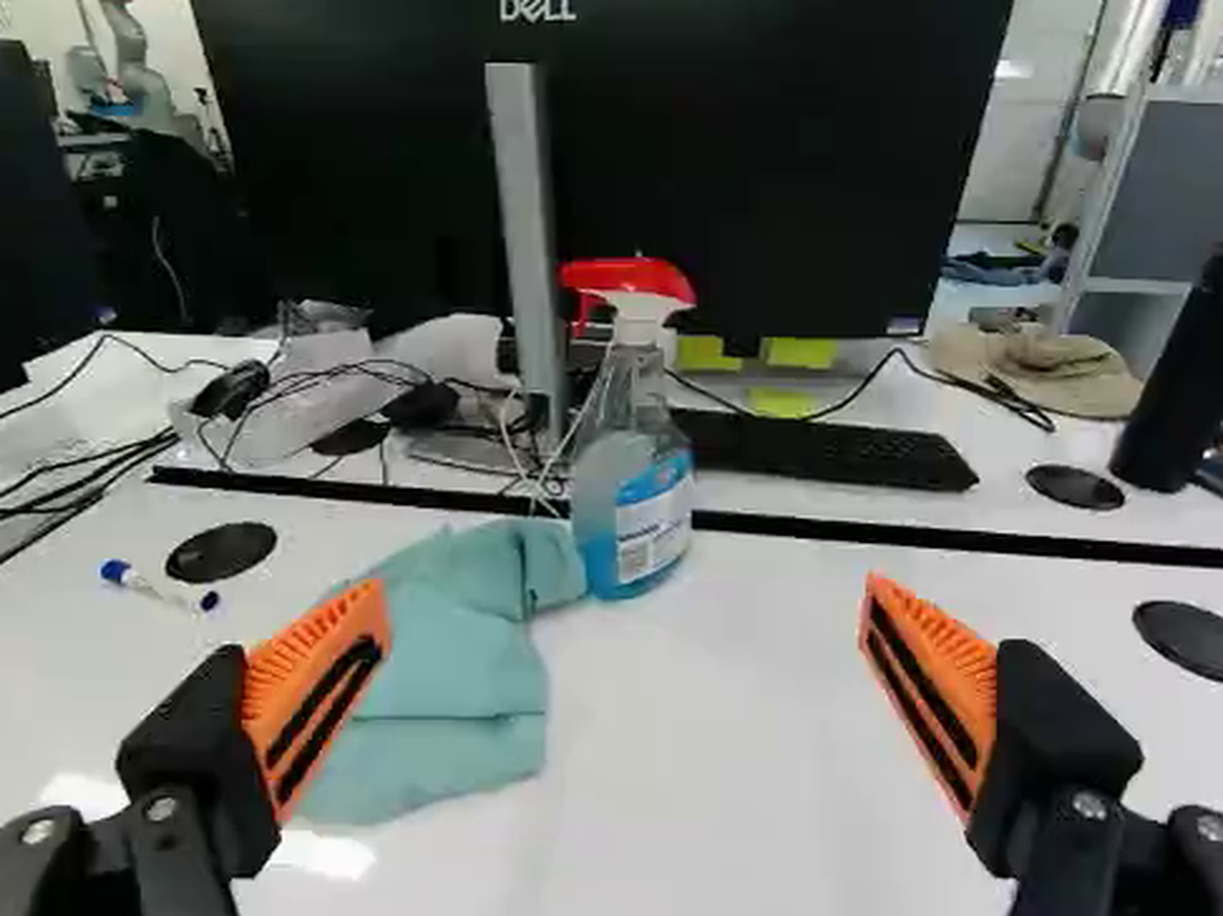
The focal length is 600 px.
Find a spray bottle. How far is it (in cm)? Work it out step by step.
Pixel: (630, 464)
Endpoints: (626, 260), (640, 592)
Size in pixels = sqrt((640 - 626)**2 + (592 - 260)**2) = 332 px
Actual size ~ 26.1 cm
Depth = focal length * actual size / size in pixels = 600 * 26.1 / 332 = 47.2 cm
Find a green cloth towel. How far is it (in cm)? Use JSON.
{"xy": [446, 726], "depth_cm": 37.2}
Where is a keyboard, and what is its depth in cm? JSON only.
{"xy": [731, 444], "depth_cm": 68.6}
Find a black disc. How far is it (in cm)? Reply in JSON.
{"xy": [1183, 632], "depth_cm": 46.6}
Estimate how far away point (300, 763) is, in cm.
13.5
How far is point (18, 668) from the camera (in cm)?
41.5
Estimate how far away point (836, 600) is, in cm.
50.6
